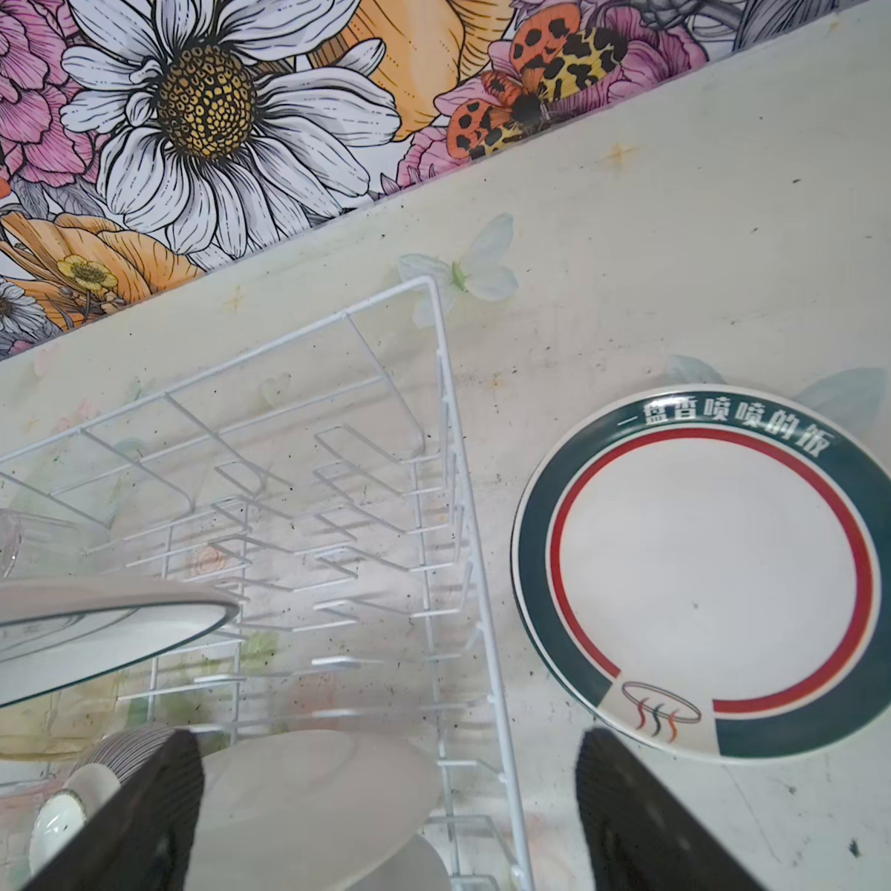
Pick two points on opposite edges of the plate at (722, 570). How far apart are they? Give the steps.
Real size ≈ 17.5 cm
Opposite edges: (722, 387), (722, 758)
Size in the image = 758 - 387 = 371 px
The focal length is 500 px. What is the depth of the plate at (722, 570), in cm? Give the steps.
Depth = focal length * real size / size in the image = 500 * 17.5 / 371 = 23.6 cm
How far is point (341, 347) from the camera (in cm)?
44.5
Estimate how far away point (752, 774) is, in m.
0.234
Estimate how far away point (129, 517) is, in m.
0.490
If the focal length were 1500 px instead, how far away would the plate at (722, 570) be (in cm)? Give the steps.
Depth = focal length * real size / size in the image = 1500 * 17.5 / 371 = 70.8 cm
